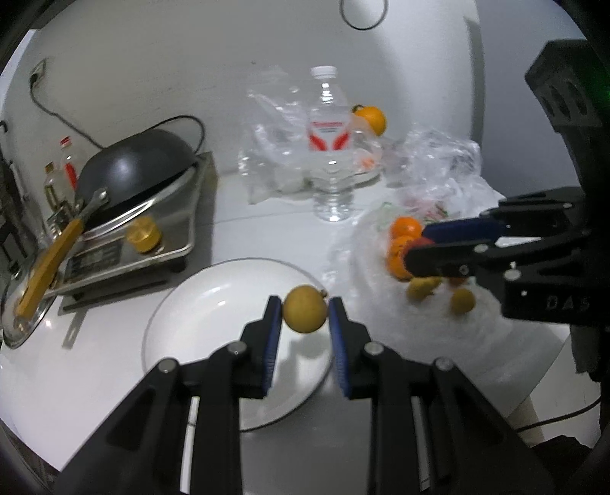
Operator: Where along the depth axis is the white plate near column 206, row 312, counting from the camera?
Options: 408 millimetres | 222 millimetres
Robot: 222 millimetres
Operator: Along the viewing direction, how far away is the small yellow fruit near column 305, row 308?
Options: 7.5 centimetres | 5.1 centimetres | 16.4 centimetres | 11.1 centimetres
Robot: 11.1 centimetres
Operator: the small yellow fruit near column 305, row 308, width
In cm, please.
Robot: 2.2 centimetres
